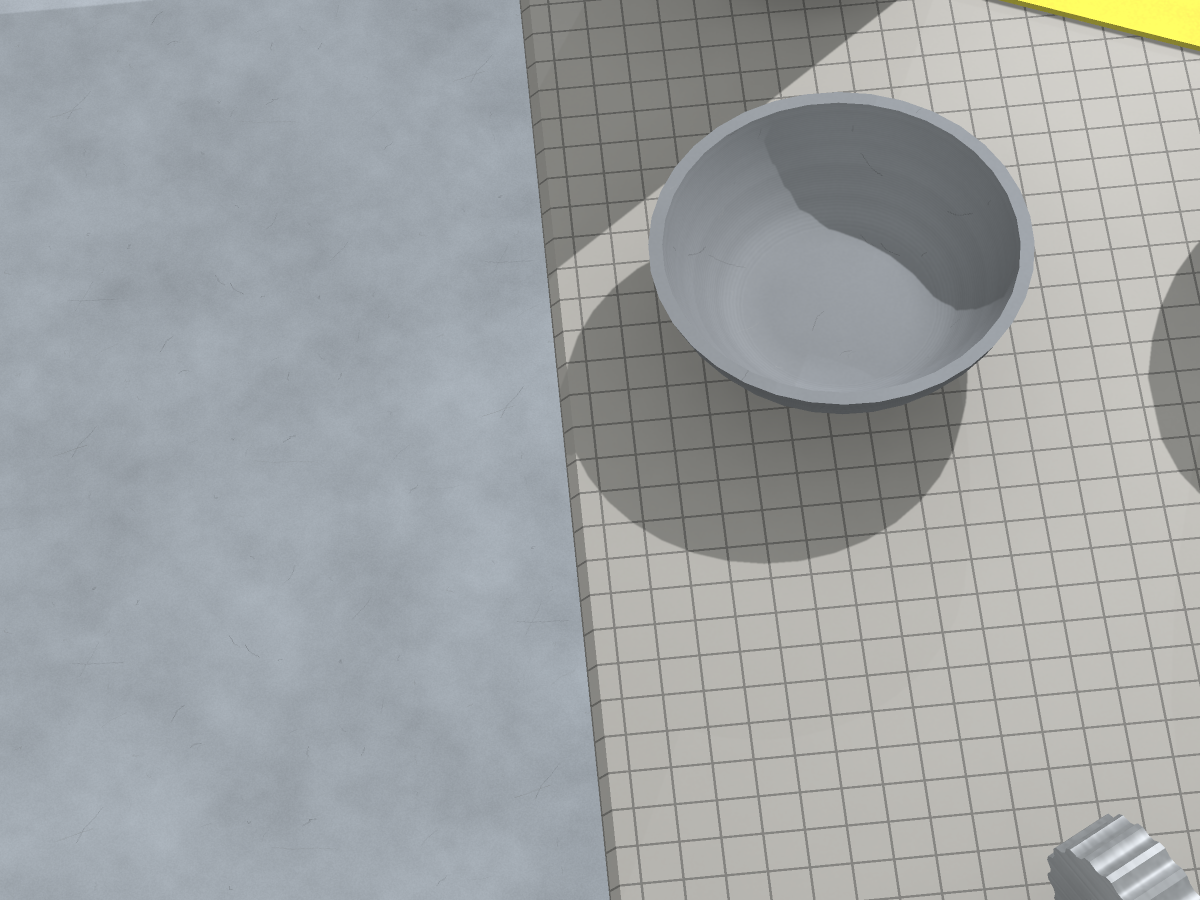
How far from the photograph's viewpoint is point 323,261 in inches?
71.83

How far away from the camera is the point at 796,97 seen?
2.630 feet

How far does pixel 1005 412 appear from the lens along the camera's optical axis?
30.99 inches

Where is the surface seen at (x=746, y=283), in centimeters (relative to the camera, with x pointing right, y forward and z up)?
(3.2, 80.3, 3.7)

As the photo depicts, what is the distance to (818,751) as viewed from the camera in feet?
2.44

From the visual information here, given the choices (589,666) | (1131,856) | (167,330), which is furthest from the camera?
(167,330)

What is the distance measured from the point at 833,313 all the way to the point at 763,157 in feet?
0.13

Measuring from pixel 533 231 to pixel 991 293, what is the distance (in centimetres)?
105.4

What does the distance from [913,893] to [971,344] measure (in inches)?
4.86

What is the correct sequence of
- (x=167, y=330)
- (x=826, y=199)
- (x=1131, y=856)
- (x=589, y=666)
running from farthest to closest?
(x=167, y=330), (x=826, y=199), (x=589, y=666), (x=1131, y=856)

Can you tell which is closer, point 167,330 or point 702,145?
point 702,145

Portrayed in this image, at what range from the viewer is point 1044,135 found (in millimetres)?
828

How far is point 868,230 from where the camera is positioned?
80.9 cm

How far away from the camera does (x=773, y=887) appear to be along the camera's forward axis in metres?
0.73

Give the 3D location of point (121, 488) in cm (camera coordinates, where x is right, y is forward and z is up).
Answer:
(-23.1, 175.5, -1.9)

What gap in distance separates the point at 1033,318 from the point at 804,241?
0.05m

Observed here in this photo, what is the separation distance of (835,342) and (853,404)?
0.126 feet

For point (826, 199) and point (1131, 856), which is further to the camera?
point (826, 199)

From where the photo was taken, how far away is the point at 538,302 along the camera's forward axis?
1806 millimetres

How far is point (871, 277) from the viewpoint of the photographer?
0.80m

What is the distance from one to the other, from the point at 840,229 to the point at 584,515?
0.300ft

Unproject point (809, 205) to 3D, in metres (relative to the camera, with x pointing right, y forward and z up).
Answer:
(0.047, 0.810, 0.054)
